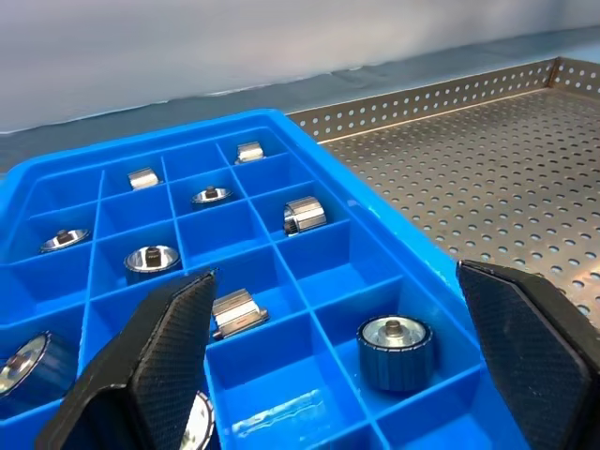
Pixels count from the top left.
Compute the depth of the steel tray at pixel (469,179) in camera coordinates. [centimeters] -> Approximately 33.2 cm
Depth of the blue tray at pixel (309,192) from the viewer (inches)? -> Approximately 10.6 in
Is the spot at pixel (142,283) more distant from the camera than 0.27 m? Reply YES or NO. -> NO
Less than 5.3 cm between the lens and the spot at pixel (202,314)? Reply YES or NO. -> NO
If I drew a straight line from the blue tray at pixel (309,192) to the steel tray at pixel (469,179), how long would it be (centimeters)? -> Approximately 16.0 cm
